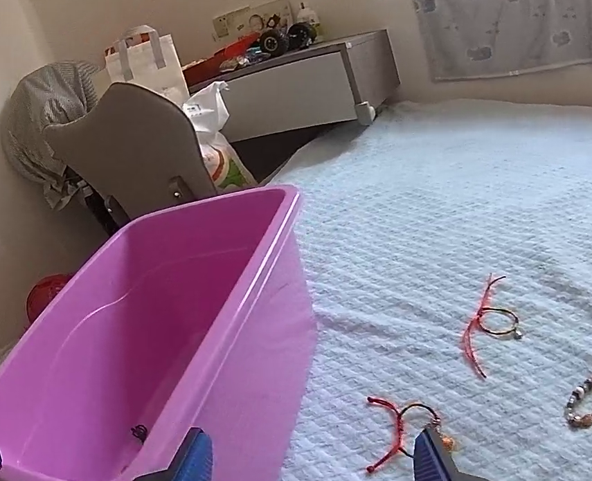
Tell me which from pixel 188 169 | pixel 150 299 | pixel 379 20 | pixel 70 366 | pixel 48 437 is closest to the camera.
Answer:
pixel 48 437

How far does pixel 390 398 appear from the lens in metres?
0.397

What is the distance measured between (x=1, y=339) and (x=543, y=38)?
1.910 metres

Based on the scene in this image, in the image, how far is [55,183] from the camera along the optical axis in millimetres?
1203

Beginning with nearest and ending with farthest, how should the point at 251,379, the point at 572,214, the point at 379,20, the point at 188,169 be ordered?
the point at 251,379, the point at 572,214, the point at 188,169, the point at 379,20

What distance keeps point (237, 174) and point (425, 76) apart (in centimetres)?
71.0

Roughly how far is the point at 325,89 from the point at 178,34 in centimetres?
88.0

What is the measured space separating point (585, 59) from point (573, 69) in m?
0.056

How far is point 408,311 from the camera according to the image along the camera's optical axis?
1.642 ft

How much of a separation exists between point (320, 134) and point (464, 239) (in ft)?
2.364

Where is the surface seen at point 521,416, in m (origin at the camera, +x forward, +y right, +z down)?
(0.327, 0.209, 0.152)

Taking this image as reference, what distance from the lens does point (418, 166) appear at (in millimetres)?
861

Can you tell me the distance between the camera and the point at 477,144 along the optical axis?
90.2 centimetres

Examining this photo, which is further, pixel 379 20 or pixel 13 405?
pixel 379 20

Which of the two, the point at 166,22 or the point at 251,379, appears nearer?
the point at 251,379

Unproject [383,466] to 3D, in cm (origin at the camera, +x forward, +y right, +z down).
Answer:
(33.2, 7.8, 19.7)

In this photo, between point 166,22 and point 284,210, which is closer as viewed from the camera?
point 284,210

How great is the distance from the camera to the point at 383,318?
0.502 meters

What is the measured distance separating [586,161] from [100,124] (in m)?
1.031

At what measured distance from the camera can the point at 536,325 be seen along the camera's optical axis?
1.372ft

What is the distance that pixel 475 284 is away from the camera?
0.508 m

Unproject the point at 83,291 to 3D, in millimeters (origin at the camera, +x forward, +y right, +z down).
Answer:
(438, -241, 46)

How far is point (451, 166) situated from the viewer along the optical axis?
0.827m
